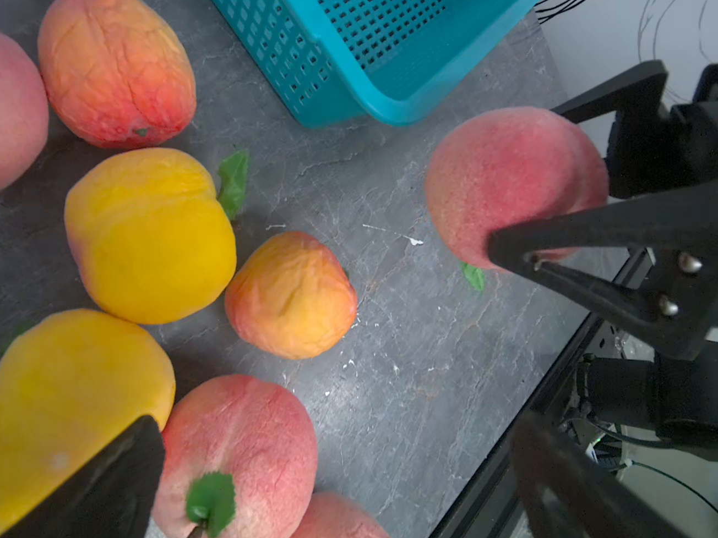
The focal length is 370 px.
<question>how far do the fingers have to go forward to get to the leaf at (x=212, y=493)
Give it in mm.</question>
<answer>Approximately 20 mm.</answer>
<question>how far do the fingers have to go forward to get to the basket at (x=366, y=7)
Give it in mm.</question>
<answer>Approximately 340 mm.</answer>
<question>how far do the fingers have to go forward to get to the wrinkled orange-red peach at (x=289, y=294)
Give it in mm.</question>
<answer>Approximately 93 mm.</answer>
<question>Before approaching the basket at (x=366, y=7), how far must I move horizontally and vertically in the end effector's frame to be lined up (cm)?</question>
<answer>Right by 3.0 cm; up by 9.9 cm.</answer>
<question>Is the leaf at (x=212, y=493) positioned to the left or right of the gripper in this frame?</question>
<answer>Left.</answer>
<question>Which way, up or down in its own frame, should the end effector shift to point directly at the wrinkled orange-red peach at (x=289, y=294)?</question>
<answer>Down.</answer>
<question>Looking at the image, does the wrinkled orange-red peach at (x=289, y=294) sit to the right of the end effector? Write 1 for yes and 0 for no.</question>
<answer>0</answer>
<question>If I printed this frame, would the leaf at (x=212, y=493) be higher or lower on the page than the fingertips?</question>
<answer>Lower.</answer>
